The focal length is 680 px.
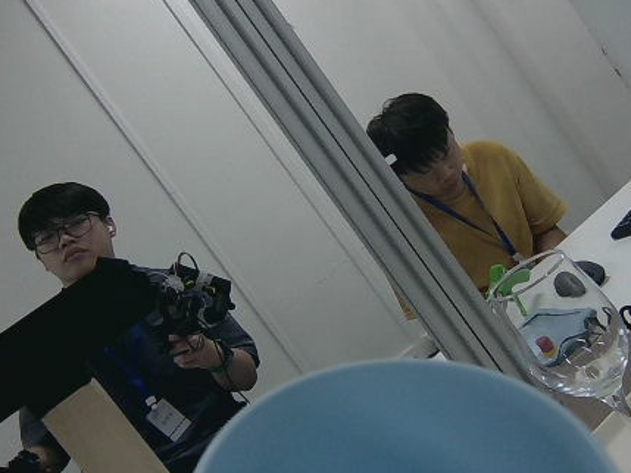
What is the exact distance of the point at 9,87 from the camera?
2418 mm

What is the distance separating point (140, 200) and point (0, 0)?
854 millimetres

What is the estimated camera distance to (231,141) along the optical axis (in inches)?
102.43

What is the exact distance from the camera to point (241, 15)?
64.7 centimetres

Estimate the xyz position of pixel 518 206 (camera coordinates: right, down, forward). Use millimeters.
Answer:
(529, -79, 1758)

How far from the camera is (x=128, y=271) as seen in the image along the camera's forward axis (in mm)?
1204

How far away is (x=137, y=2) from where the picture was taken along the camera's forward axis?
257.3cm

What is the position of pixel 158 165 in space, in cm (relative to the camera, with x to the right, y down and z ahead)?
(-57.2, -26.1, 252.0)

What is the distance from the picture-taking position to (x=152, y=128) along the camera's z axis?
8.303 feet

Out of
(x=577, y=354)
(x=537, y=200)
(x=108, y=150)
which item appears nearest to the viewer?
(x=577, y=354)

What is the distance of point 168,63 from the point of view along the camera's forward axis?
2573 millimetres

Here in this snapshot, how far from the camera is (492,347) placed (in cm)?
67.2

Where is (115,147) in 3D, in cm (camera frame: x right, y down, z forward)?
(-71.6, -32.0, 248.7)

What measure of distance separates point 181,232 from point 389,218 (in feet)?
6.361

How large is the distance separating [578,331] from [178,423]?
49.14 inches

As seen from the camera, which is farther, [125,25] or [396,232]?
[125,25]

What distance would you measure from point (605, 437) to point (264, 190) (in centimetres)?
209.8

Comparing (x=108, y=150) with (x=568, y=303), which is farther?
(x=108, y=150)

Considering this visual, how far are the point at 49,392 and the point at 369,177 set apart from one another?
76.1 cm

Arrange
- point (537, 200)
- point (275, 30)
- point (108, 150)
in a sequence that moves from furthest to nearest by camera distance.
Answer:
point (108, 150) → point (537, 200) → point (275, 30)

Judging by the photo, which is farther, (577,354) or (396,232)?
(396,232)

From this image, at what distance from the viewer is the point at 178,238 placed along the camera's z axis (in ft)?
8.240

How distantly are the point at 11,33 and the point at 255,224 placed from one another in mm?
1086
